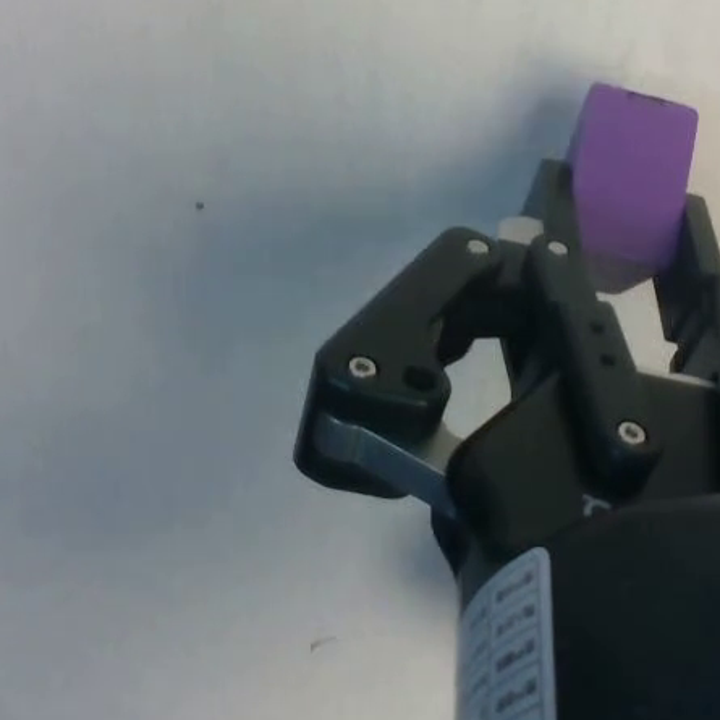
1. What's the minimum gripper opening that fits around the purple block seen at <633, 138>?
0.026 m
